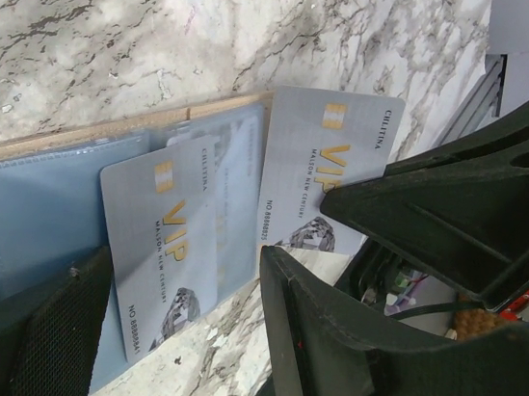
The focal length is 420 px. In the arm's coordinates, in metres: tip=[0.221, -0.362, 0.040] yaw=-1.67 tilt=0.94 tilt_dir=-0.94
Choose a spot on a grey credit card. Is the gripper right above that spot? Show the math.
Grey credit card: at (160, 185)
Spot straight below the gripper: (153, 241)
Offset right in the picture: about 0.003 m
Offset up in the picture: about 0.021 m
Picture right, in the arm's axes = (cos(yaw), sin(yaw)) = (cos(-1.67), sin(-1.67)) = (-0.099, -0.995)
Picture up, in the arm's axes = (-sin(yaw), cos(yaw)) = (0.995, -0.099)
Move = offset right * picture right + offset up * picture up = 0.003 * (-0.099, -0.995) + 0.021 * (0.995, -0.099) = (0.021, -0.005) m
Target = tip + move = (0.221, -0.362) + (0.021, -0.005) = (0.242, -0.367) m
Length of the move = sqrt(0.021^2 + (-0.005)^2) = 0.022 m
Lined up (within 0.02 m)? 0.022 >= 0.02, so no
